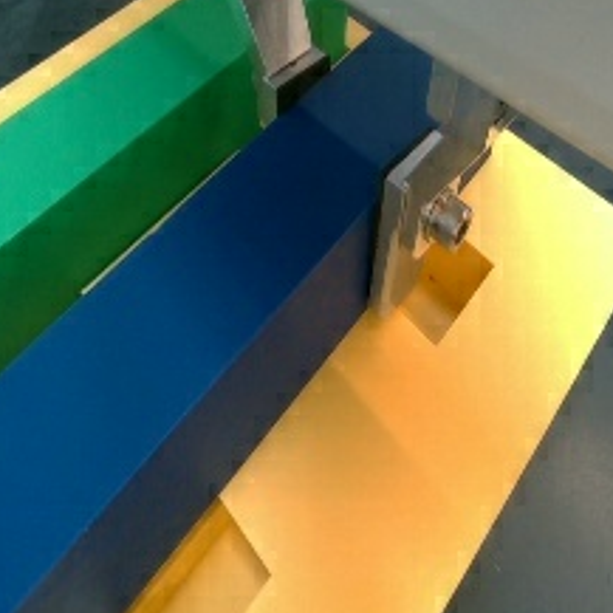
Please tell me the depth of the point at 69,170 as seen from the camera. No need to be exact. 14 centimetres.
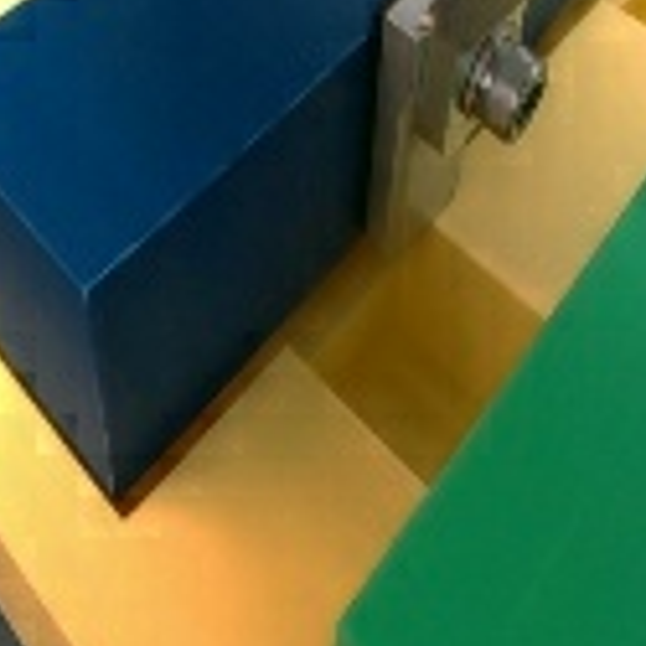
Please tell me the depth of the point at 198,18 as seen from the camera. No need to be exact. 11 centimetres.
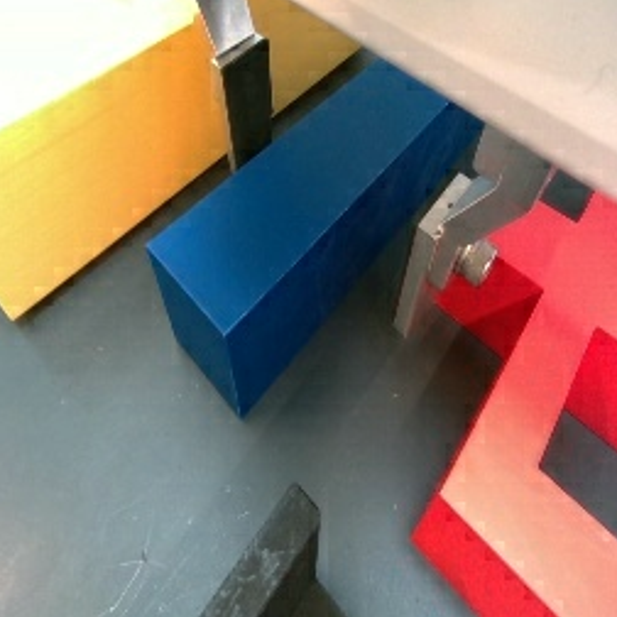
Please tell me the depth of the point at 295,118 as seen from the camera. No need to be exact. 21 centimetres.
